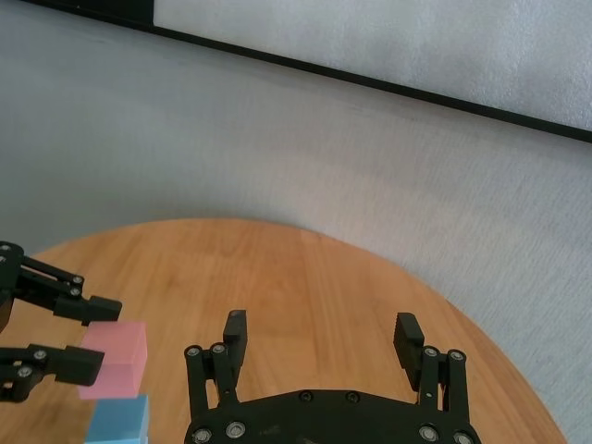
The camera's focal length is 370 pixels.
The depth at pixel (x=208, y=92) is 23.5 inches.
Pixel (x=129, y=23) and pixel (x=558, y=331) are 30.7 inches apart.
From where the picture was taken, pixel (x=582, y=298) is about 18.6 inches away.
The depth of pixel (x=422, y=167) is 19.6 inches.
In this photo, of pixel (x=129, y=23) and pixel (x=353, y=76), the one closer to the camera is pixel (x=353, y=76).
From the viewpoint of this photo, pixel (x=208, y=240) is 20.6 inches away.
Seen from the camera, pixel (x=558, y=331) lies at a depth of 19.7 inches.
